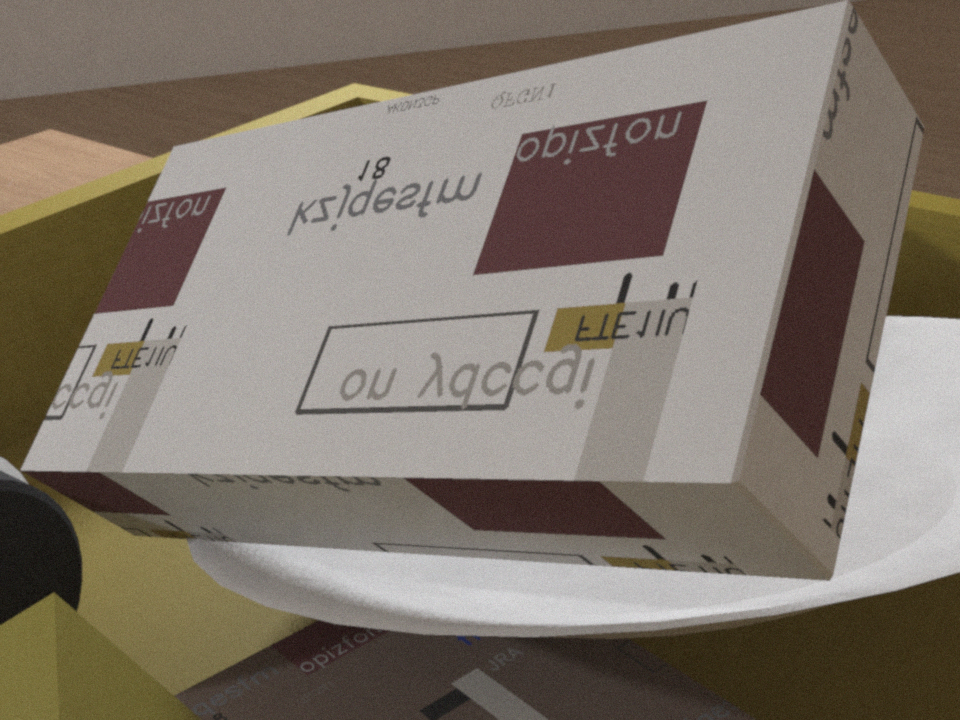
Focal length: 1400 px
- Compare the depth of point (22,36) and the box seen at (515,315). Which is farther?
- The farther one is point (22,36).
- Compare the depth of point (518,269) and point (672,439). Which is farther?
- The farther one is point (518,269).
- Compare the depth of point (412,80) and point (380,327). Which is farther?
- The farther one is point (412,80).
